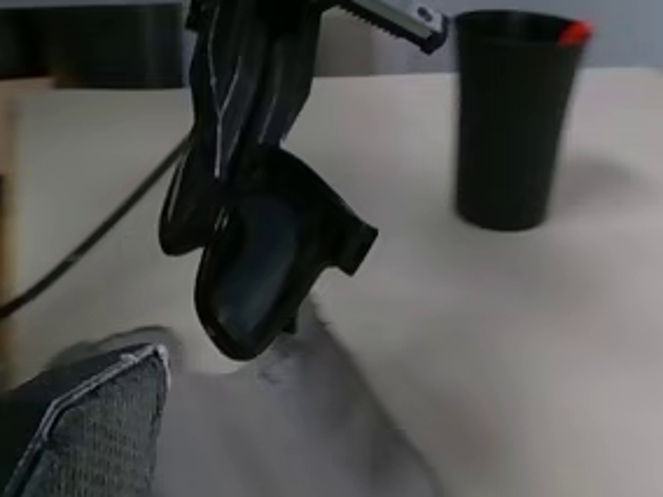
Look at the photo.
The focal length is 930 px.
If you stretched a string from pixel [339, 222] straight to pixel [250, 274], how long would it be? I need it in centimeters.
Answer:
roughly 3.3 cm
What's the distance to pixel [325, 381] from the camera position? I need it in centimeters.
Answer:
roughly 39.2 cm
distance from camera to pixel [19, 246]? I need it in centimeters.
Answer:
roughly 55.2 cm
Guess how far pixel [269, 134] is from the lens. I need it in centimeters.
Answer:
roughly 29.1 cm
